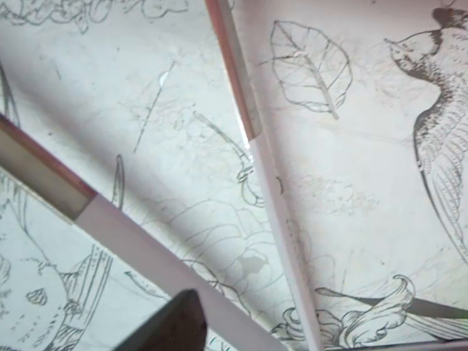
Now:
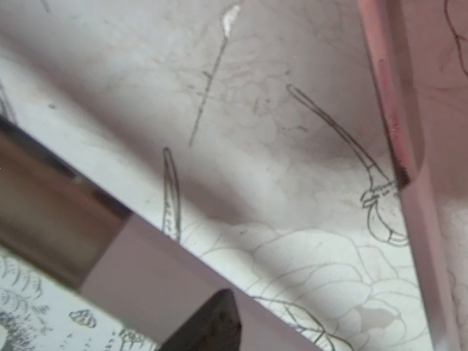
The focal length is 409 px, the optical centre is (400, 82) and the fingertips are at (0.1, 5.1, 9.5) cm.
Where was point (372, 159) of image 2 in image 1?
[242, 151]
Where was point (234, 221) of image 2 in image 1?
[158, 201]
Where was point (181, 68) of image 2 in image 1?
[133, 106]
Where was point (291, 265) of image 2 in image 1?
[195, 229]
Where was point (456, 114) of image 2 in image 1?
[285, 121]
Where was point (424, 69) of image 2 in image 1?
[265, 99]
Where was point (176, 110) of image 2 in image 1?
[128, 131]
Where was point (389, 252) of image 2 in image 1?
[256, 212]
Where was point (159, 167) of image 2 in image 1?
[113, 168]
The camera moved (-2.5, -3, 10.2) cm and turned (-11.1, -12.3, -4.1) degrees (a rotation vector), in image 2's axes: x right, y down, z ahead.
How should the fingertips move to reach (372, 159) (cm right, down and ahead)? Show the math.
Same point in image 1: (242, 151)
Lens distortion: small
Corrected for the turn = (242, 151) rotated by (11.1, 12.3, 4.1) degrees = (336, 62)
Shift in y = 62 - 159 = -97 px
Pixels from centre = 62 - 82 = -20 px
Depth = (focal length * move down - pixels from centre * move ahead) / shift = (409 * (-3) - (-20) * 10.2) / (-97) = (-1227 - (-204)) / (-97) = -1023 / (-97) = 10.5 cm
Right of the camera = (x - centre x) * depth / focal length = (372 - 400) * 10.5 / 409 = -0.7 cm
Down from the camera = (y - centre y) * depth / focal length = (159 - 82) * 10.5 / 409 = 2.0 cm
From the fingertips = (right, down, depth) - fingertips = (-0.7, 2.0, 10.5) - (0.1, 5.1, 9.5) = (-0.8, -3.1, 1.0) cm
If I closed now, would that point be between the fingertips? no
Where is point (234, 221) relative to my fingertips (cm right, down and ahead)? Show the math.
Same point in image 1: (158, 201)
Lens distortion: small
Corrected for the turn = (158, 201) rotated by (11.1, 12.3, 4.1) degrees = (266, 99)
Shift in y = 99 - 221 = -122 px
Pixels from centre = 99 - 82 = 17 px
Depth = (focal length * move down - pixels from centre * move ahead) / shift = (409 * (-3) - 17 * 10.2) / (-122) = (-1227 - 173.4) / (-122) = -1400.4 / (-122) = 11.5 cm
Right of the camera ≈ -4.7 cm
Down from the camera ≈ 3.6 cm
From the fingertips = (right, down, depth) - fingertips = (-4.7, 3.6, 11.5) - (0.1, 5.1, 9.5) = (-4.8, -1.5, 2.0) cm
If I closed now, would that point be between the fingertips? no
